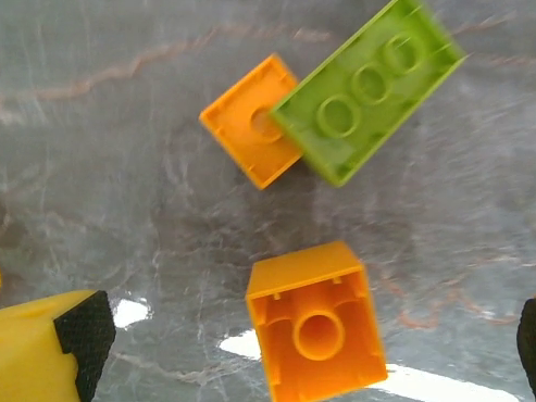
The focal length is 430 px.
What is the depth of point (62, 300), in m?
0.083
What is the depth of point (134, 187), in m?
0.149
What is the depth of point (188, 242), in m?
0.150
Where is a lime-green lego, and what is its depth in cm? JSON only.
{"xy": [351, 104], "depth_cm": 13.3}
